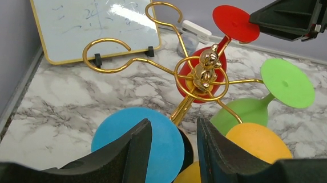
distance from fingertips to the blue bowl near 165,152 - 5 cm.
